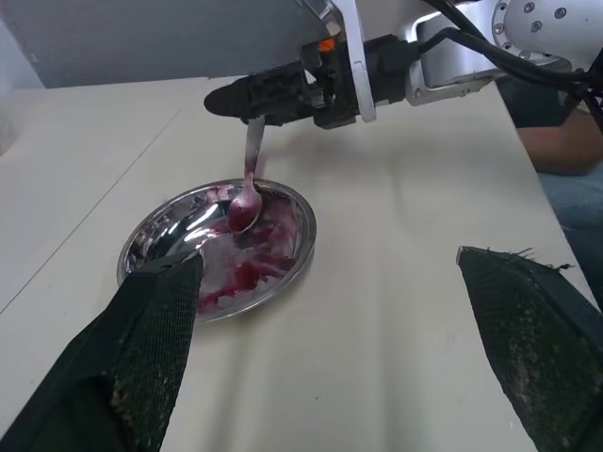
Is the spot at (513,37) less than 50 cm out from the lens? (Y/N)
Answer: Y
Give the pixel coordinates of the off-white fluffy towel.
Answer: I can't find the off-white fluffy towel in this picture.
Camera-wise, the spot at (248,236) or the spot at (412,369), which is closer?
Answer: The spot at (412,369) is closest.
